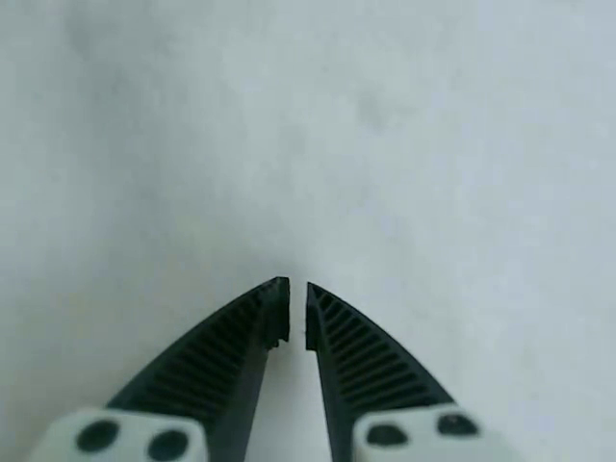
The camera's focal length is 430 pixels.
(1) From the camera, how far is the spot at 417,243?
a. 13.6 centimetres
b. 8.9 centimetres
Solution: a
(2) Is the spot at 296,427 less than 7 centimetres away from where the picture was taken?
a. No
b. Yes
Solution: a
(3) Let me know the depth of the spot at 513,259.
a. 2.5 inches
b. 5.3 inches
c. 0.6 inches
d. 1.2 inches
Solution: b
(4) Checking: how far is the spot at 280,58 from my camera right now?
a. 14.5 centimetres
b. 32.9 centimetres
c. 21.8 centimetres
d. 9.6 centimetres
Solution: a
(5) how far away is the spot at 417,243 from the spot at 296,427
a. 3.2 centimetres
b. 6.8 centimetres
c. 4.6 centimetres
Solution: b
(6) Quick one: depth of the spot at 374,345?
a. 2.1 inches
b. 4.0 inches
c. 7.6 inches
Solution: b
